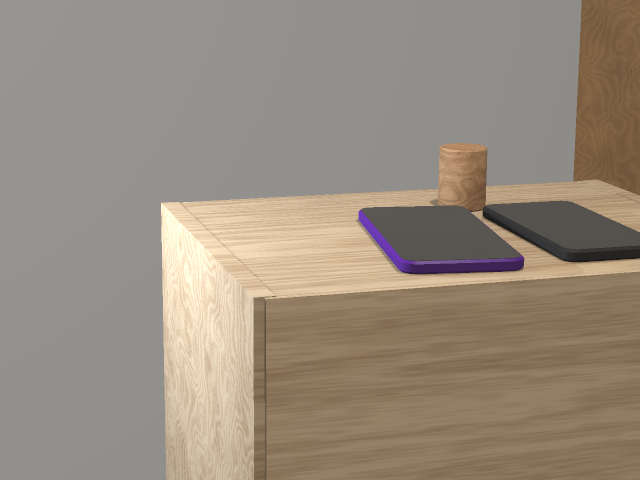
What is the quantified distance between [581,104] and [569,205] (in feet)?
4.648

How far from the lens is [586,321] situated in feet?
2.852

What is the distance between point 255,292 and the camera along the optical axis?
2.684ft

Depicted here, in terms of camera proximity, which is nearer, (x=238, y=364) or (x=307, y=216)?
(x=238, y=364)

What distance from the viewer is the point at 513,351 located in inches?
33.83

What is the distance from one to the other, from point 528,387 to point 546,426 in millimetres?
29

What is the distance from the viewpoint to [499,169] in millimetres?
3869

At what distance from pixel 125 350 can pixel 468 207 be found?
2638 mm

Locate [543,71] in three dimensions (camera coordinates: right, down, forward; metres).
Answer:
(0.596, -0.449, 3.854)

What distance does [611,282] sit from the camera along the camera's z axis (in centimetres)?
86.9

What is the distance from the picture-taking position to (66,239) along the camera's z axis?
347.5cm

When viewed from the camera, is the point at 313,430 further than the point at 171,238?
No

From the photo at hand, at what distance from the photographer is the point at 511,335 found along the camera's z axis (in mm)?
857

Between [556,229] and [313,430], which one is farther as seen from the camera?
[556,229]

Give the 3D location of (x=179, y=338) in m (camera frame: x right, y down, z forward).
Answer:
(-0.100, 0.070, 1.025)

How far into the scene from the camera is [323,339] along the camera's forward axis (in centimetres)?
82.2

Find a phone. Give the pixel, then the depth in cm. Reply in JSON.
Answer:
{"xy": [438, 240], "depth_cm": 91.4}

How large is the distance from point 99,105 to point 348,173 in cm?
67.4
